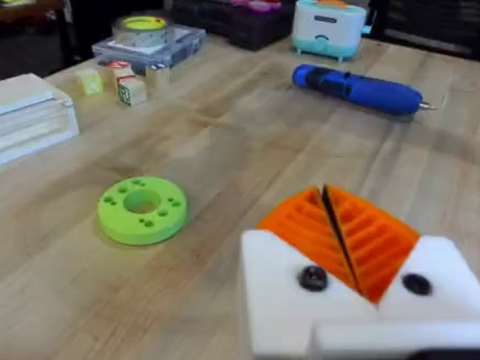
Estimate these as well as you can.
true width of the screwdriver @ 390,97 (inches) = 1.7
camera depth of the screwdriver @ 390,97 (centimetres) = 59.7
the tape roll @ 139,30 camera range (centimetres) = 70.3
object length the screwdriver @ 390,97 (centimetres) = 22.8
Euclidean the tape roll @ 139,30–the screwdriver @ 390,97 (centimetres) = 43.5
